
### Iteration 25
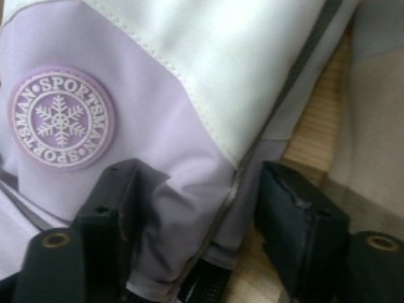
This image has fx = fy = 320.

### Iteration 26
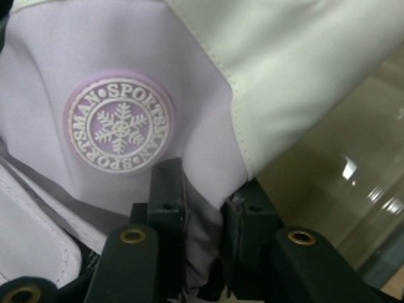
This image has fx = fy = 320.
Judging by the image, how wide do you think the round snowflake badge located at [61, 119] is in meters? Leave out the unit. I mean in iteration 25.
0.032

